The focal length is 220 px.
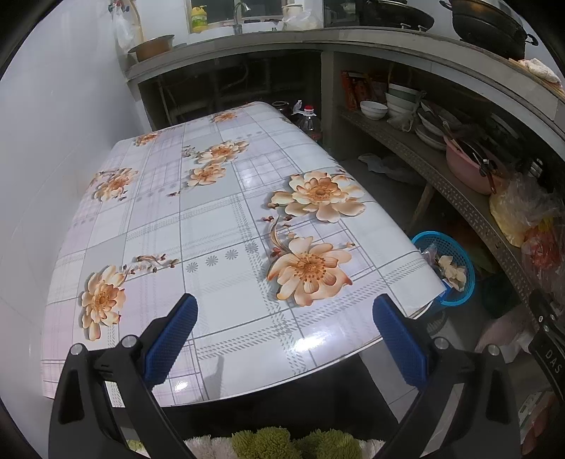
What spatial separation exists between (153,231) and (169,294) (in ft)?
0.38

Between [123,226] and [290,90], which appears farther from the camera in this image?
[290,90]

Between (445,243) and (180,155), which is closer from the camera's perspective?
(180,155)

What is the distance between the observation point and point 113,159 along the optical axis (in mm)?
481

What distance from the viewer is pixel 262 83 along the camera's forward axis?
1186 millimetres

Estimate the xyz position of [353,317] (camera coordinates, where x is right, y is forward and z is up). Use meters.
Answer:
(0.068, 0.191, -0.075)

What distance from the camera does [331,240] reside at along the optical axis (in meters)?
0.25

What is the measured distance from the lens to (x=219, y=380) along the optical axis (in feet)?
0.52

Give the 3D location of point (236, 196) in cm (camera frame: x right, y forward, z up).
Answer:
(-6.9, 31.6, 6.3)

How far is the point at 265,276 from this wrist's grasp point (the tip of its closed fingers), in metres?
0.10

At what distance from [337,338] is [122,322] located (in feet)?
0.79

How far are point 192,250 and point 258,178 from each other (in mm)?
162

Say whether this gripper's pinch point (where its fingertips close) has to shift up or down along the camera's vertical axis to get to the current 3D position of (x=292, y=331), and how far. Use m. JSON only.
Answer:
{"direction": "down", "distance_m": 0.051}

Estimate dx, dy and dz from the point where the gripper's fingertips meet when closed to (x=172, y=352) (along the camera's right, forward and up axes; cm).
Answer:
(-4.8, -5.5, -1.4)

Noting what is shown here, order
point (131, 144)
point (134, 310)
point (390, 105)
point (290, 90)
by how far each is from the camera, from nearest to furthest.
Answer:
1. point (134, 310)
2. point (131, 144)
3. point (390, 105)
4. point (290, 90)

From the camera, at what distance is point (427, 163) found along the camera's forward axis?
57.0 cm

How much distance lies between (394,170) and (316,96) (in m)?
0.84

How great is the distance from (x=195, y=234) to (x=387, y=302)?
0.25m

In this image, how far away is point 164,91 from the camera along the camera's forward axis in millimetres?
1094

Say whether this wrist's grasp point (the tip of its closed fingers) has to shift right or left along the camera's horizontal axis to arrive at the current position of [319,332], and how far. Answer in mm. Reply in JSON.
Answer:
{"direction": "right", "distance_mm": 34}

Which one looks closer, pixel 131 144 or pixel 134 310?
pixel 134 310

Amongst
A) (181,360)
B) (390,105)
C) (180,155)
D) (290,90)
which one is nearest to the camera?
(181,360)

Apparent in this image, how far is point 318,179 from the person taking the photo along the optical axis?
1.071 ft

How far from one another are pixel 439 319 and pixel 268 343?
738 millimetres

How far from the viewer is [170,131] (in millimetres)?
576

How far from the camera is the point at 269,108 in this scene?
614mm

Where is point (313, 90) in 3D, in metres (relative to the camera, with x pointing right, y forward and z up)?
(0.228, 1.324, 1.096)
